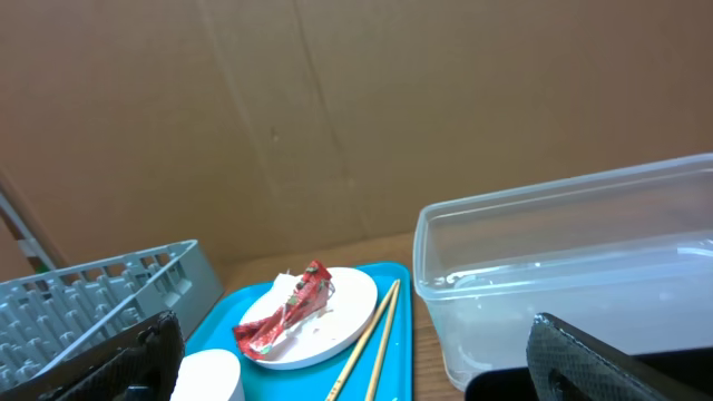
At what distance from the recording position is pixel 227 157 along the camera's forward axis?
66.2cm

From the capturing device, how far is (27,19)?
633 mm

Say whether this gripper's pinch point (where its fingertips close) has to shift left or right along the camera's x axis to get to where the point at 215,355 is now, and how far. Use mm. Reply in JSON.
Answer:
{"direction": "left", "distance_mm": 146}

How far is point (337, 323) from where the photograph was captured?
1.445 feet

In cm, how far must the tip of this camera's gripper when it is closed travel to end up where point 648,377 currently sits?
6.1

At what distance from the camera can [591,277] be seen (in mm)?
253

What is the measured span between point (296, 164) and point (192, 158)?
0.206m

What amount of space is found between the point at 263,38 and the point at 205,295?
0.423 m

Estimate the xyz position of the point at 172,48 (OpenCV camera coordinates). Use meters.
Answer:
(-0.306, -0.254, 0.605)

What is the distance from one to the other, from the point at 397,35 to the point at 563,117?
0.275 metres

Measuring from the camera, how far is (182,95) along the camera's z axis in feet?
2.078

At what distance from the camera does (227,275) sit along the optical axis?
0.697 m

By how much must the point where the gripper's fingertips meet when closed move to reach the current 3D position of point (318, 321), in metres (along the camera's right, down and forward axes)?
(-0.043, 0.115, 0.347)

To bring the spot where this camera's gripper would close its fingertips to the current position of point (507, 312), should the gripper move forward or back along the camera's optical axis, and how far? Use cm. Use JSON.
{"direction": "forward", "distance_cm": 18.8}

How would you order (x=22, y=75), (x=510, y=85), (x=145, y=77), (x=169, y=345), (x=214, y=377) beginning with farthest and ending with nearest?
(x=22, y=75), (x=145, y=77), (x=510, y=85), (x=214, y=377), (x=169, y=345)

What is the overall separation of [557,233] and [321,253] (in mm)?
394

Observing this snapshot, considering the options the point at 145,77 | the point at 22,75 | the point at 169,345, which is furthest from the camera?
the point at 22,75

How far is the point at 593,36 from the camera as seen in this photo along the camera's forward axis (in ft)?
1.602

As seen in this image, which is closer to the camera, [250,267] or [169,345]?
[169,345]

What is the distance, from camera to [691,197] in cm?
38.1

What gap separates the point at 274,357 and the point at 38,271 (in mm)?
871

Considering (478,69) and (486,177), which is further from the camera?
(486,177)

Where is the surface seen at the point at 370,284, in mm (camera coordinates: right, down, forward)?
(22, 113, 477)

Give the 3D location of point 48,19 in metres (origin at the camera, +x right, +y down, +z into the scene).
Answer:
(-0.533, -0.313, 0.626)

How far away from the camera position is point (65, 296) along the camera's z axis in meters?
0.645

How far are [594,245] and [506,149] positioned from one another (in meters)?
0.196

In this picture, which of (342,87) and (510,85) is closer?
(510,85)
